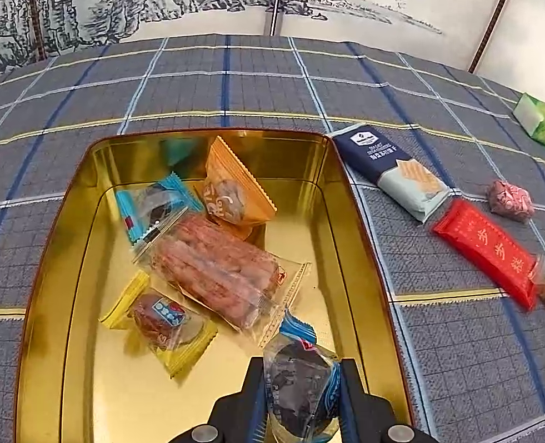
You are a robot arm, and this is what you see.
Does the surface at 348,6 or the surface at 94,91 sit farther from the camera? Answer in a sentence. Of the surface at 348,6 and the surface at 94,91, the camera is farther from the surface at 348,6.
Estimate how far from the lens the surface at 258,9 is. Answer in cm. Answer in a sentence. The surface at 258,9 lies at roughly 61.3 cm from the camera.
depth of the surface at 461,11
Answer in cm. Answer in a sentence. The range from the camera to the surface at 461,11 is 59.6 cm.
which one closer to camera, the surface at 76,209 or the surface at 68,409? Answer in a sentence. For the surface at 76,209 versus the surface at 68,409, closer to the camera is the surface at 68,409.
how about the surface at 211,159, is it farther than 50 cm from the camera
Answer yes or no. no
